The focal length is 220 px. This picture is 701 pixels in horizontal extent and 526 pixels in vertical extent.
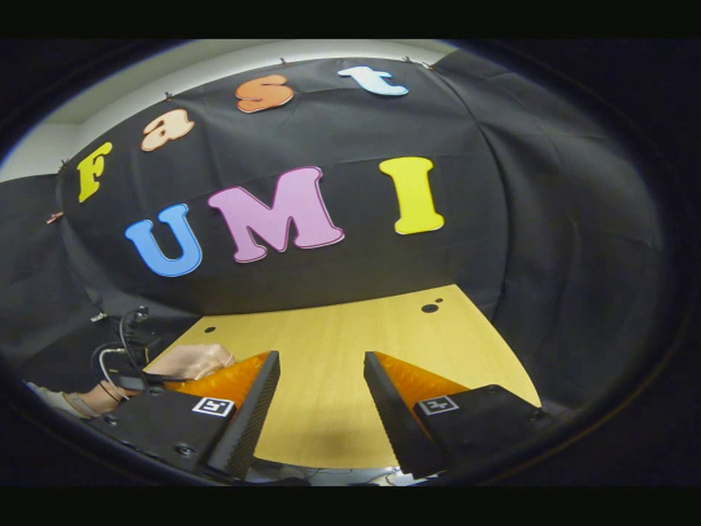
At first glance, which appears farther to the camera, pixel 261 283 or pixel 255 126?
pixel 261 283

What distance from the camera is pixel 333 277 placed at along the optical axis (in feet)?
2.514

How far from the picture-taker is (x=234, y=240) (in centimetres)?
66.9

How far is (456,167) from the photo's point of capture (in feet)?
2.009

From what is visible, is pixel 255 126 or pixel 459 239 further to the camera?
pixel 459 239

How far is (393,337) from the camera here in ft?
2.023

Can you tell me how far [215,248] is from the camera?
0.671m

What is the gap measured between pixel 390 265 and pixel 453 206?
1.104ft

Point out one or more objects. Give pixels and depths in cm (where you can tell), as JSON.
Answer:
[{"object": "pink suitcase", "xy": [198, 361]}, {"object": "table", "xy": [328, 336], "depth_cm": 67.1}]

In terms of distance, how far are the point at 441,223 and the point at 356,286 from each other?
0.399m

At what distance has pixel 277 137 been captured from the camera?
53.6 centimetres

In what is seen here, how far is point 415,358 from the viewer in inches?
20.21

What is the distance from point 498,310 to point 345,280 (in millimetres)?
756

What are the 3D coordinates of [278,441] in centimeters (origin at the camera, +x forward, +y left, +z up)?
(28.8, 12.9, -42.6)

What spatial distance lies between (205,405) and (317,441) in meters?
0.412

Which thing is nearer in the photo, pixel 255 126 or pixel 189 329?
pixel 255 126

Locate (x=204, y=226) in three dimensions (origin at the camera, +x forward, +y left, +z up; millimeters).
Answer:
(629, 490, 158)

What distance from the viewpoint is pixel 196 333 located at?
744 millimetres
